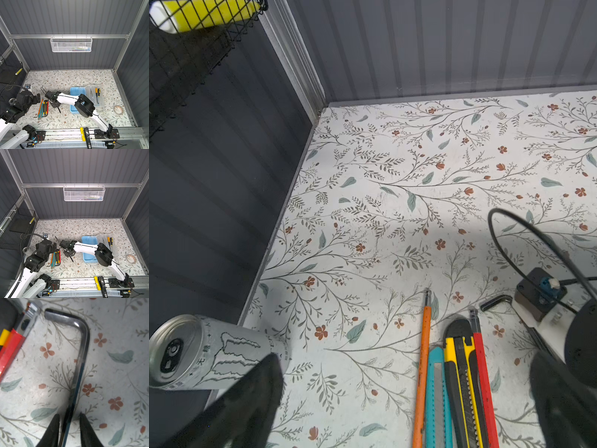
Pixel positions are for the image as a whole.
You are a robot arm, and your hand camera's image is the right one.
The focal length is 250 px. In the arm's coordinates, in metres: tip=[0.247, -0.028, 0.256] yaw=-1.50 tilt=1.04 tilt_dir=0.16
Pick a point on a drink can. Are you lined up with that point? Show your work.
Drink can: at (201, 353)
Where the gripper would land if it went straight down: (432, 388)
Offset right in the picture ≈ -0.189 m
Offset up in the picture ≈ 0.021 m
Picture right, in the arm's axes = (cos(yaw), sin(yaw)) = (cos(-1.50), sin(-1.50)) = (0.071, -0.997)
Picture up, in the arm's axes = (-sin(yaw), cos(yaw)) = (0.997, 0.071)
Move = offset right × picture right + offset up × picture up = -0.189 × (0.071, -0.997) + 0.021 × (0.997, 0.071) = (0.008, 0.190) m
New position = tip + move = (0.247, -0.028) + (0.008, 0.190) = (0.255, 0.162) m
Length of the move = √(0.008² + 0.190²) = 0.190 m
Lined up (within 0.02 m)? 0.190 ≥ 0.02, so no
